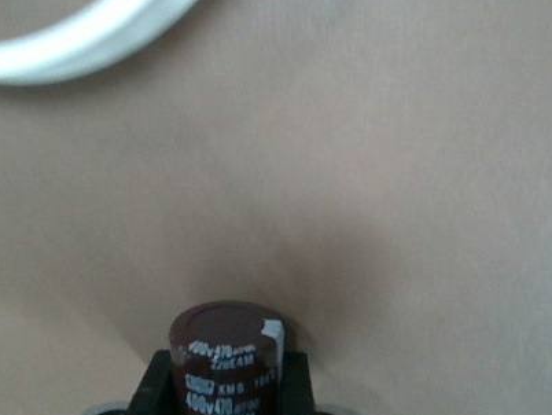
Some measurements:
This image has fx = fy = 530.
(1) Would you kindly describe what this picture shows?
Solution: A dark brown cylindrical capacitor sits between black gripper jaws above a plain beige surface, with part of a white curved object in the upper left corner.
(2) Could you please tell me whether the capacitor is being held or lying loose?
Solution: It is held between the black jaws of the gripper.
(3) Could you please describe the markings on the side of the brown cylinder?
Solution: It has white printed letters and numbers, along with a pale stripe down one side.
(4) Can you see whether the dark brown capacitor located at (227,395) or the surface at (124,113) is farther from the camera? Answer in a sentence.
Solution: That's the surface at (124,113).
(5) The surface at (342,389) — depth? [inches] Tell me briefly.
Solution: 6.3 in or so.
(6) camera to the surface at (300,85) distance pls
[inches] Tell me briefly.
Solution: About 5.8 in from the camera.
